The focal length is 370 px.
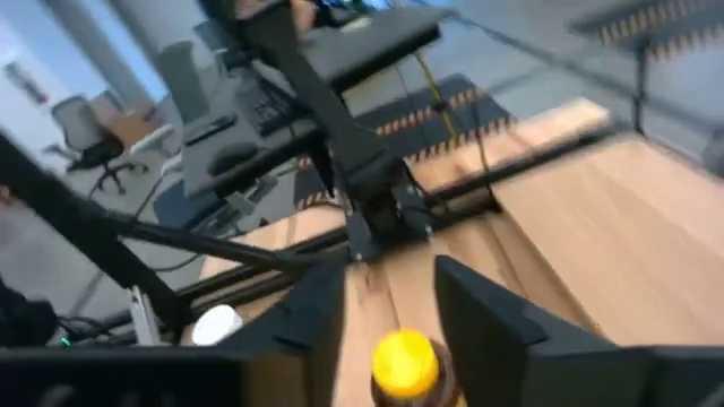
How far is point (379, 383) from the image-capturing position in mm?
263

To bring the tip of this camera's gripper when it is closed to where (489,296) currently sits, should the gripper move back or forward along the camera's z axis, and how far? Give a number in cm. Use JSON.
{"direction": "back", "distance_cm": 3.2}

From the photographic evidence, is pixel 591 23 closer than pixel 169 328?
No

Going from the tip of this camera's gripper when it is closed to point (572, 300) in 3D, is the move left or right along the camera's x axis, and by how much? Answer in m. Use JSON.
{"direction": "right", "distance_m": 0.200}

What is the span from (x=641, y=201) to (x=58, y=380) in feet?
1.634

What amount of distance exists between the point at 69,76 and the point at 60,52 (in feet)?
0.843

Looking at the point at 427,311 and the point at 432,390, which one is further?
the point at 427,311

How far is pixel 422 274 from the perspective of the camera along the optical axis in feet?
1.633

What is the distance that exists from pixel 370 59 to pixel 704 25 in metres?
2.674

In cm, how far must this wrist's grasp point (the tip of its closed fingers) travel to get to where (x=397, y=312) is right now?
37.6

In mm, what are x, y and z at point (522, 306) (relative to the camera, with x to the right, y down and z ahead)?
(32, 20, 72)

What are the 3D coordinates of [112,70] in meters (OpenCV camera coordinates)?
(-2.944, -1.604, 4.375)

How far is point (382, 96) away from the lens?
299.6 cm

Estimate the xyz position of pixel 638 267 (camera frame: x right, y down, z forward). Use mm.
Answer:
(267, 60, 348)

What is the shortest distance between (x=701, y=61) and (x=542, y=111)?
2.763ft

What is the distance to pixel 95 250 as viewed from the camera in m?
0.473

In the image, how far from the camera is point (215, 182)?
82.5cm

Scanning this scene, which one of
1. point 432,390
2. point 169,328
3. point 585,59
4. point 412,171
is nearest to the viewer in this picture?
point 432,390

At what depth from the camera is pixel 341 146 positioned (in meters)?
0.472

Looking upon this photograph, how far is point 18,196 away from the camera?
1.343ft

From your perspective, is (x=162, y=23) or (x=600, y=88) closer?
(x=600, y=88)

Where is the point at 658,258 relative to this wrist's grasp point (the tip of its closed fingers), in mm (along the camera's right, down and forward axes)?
(275, 33, 238)

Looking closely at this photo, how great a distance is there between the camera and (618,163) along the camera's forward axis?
45.2cm

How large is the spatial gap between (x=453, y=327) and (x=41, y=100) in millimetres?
5216

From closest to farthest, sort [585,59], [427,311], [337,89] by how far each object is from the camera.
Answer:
[427,311] → [337,89] → [585,59]

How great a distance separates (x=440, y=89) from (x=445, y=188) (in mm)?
2362

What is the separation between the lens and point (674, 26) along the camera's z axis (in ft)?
7.878
